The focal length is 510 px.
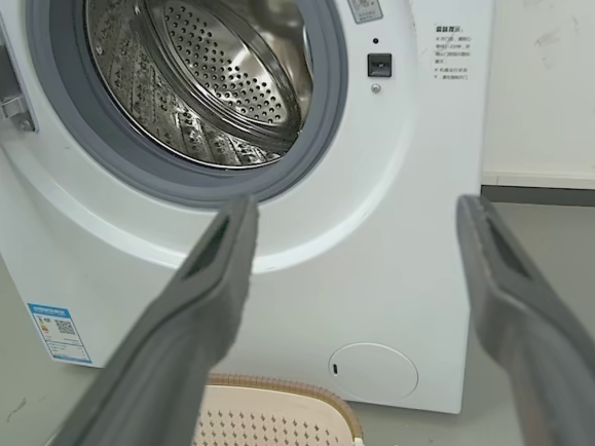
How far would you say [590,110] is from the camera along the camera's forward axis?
3.117ft

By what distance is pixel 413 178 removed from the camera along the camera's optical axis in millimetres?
492

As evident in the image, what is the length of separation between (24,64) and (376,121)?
38.8 cm

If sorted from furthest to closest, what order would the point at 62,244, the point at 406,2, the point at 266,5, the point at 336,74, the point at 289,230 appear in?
the point at 266,5, the point at 62,244, the point at 289,230, the point at 336,74, the point at 406,2

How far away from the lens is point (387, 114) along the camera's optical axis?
48.2cm

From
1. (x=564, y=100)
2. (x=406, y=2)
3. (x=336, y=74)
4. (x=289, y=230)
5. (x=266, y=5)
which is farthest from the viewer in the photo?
(x=564, y=100)

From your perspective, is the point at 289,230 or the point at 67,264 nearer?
the point at 289,230

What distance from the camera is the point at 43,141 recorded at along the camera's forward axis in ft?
2.036

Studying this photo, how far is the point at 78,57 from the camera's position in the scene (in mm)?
592

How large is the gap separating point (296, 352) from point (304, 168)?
26.0 cm

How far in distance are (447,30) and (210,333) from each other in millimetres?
389

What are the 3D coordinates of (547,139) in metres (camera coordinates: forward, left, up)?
(1.005, -0.512, 0.172)

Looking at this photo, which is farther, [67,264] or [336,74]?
[67,264]

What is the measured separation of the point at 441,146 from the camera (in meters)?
0.465

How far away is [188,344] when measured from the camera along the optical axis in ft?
0.282

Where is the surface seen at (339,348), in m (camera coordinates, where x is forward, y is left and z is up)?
(0.649, -0.052, -0.155)

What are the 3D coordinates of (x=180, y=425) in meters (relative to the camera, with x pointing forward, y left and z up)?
(0.079, 0.017, -0.029)

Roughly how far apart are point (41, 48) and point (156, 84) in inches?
12.78

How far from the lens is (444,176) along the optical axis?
481mm

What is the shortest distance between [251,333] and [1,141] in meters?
0.374

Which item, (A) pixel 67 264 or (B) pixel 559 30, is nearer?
(A) pixel 67 264

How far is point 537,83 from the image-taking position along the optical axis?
950mm

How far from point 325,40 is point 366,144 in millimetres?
109
